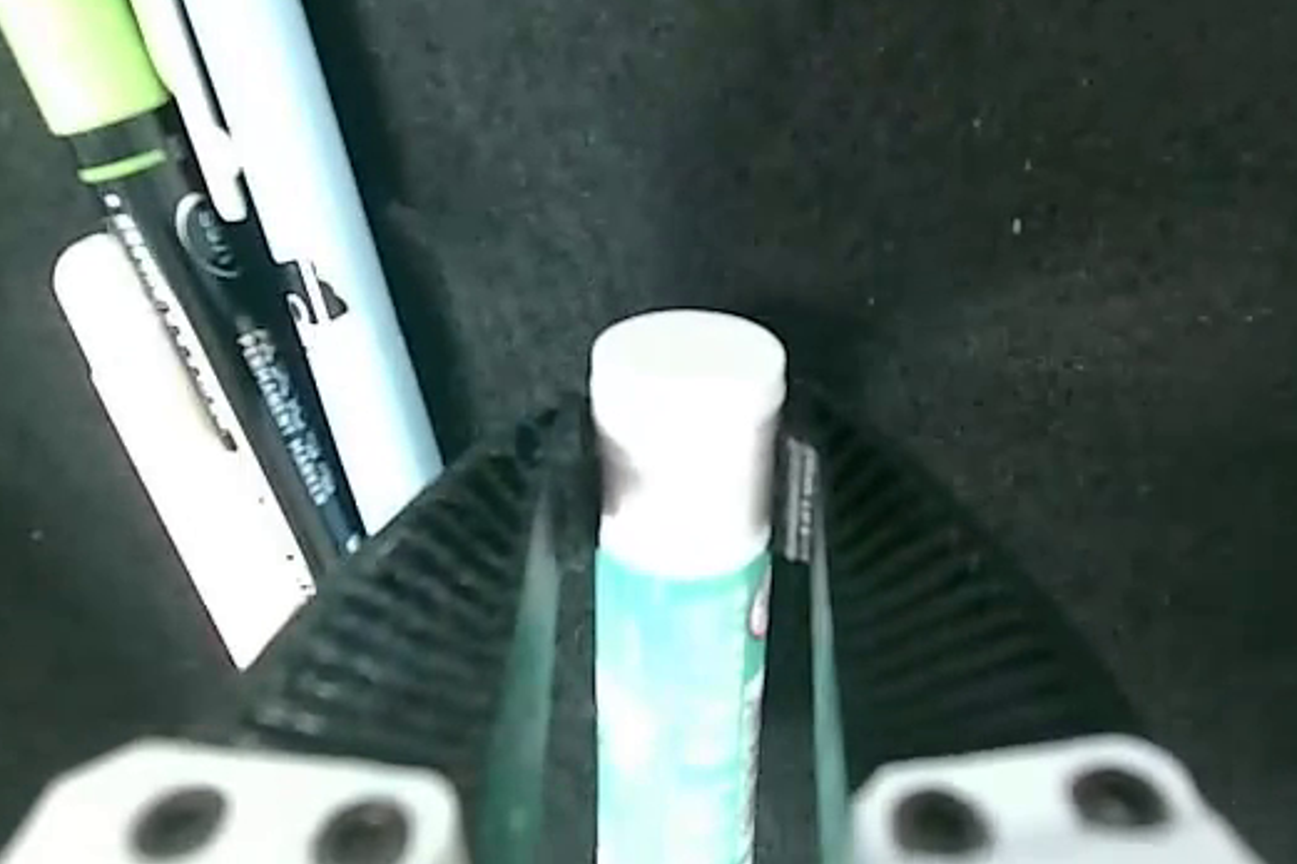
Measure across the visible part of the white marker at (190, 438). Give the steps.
Real size ≈ 1.5 cm
Endpoints: (135, 466), (236, 416)
Size in the image = √((236 - 135)² + (466 - 416)²) = 113 px
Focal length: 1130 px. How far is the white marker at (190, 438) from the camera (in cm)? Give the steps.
Distance = focal length × real size / size in the image = 1130 × 1.5 / 113 = 15.0 cm
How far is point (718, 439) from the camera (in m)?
0.12
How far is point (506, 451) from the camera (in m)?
0.12
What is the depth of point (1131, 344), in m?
0.14
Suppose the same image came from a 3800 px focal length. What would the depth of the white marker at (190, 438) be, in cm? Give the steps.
Distance = focal length × real size / size in the image = 3800 × 1.5 / 113 = 50.4 cm
